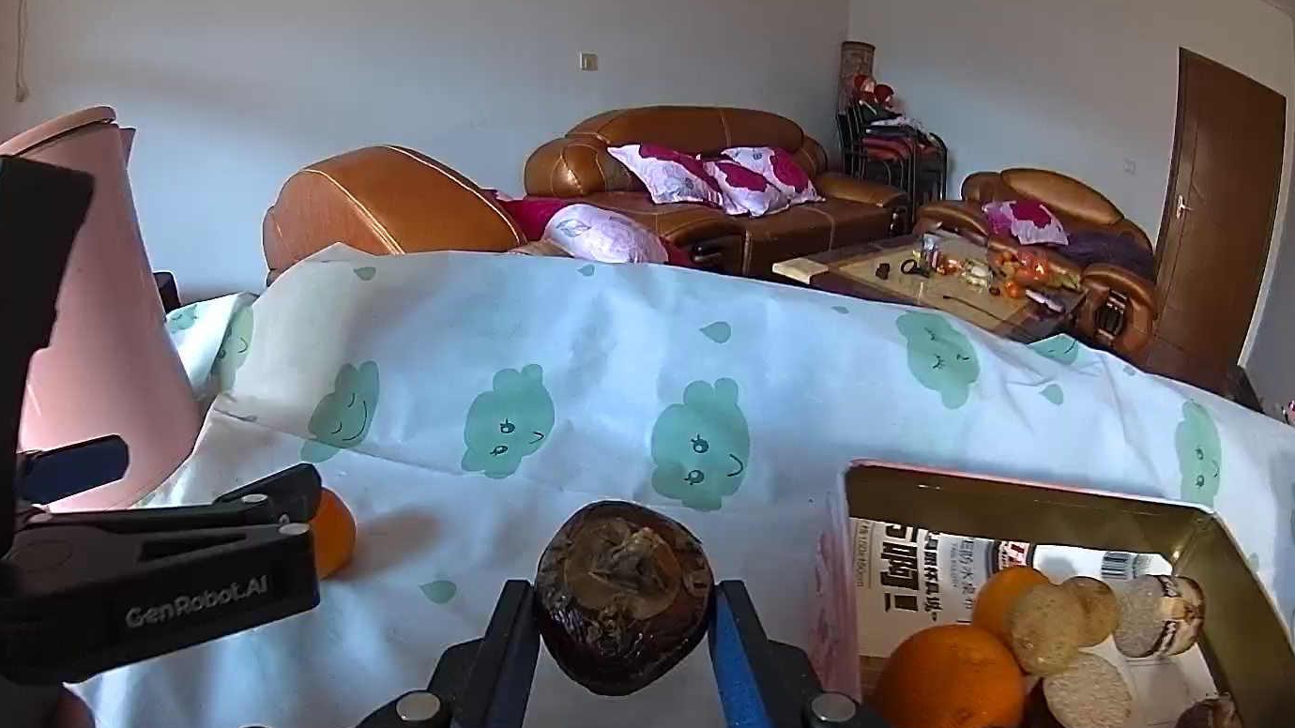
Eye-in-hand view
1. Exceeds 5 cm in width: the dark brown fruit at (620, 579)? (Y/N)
N
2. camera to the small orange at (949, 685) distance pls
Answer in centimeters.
Roughly 13 cm
